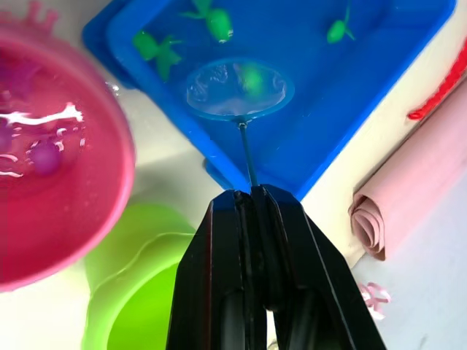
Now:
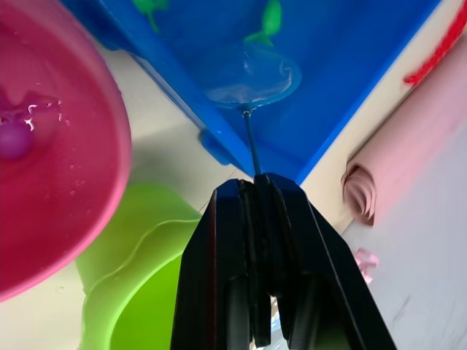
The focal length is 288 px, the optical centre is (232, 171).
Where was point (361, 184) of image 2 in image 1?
[368, 215]
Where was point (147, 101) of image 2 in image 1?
[156, 131]
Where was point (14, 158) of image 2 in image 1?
[43, 175]
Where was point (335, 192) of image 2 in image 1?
[342, 223]
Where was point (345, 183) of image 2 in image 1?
[352, 214]
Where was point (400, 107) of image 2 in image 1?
[407, 141]
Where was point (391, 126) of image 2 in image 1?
[397, 159]
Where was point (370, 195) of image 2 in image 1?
[378, 226]
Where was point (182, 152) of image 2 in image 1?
[187, 177]
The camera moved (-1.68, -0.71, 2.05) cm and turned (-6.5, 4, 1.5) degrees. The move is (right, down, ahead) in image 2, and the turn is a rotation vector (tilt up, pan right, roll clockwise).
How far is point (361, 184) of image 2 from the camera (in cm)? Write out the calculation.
Match in image 1: (368, 215)
Lens distortion: small
Corrected for the turn = (368, 215) rotated by (6.5, -4, -1.5) degrees = (344, 178)
Parallax in x = 344 − 361 = -17 px
Pixels from centre = 344 − 232 = 112 px
Depth = (focal length × move right − pixels from centre × move ahead) ÷ parallax = (288 × (-1.68) − 112 × 2.05) ÷ (-17) = (-483.84 − 229.6) ÷ (-17) = -713.44 ÷ (-17) = 42.0 cm
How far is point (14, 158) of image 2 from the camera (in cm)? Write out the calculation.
Match in image 1: (43, 175)
Lens distortion: small
Corrected for the turn = (43, 175) rotated by (6.5, -4, -1.5) degrees = (12, 147)
Parallax in y = 147 − 158 = -11 px
Pixels from centre = 147 − 171 = -24 px
Depth = (focal length × move down − pixels from centre × move ahead) ÷ parallax = (288 × (-0.71) − (-24) × 2.05) ÷ (-11) = (-204.48 − (-49.2)) ÷ (-11) = -155.28 ÷ (-11) = 14.1 cm
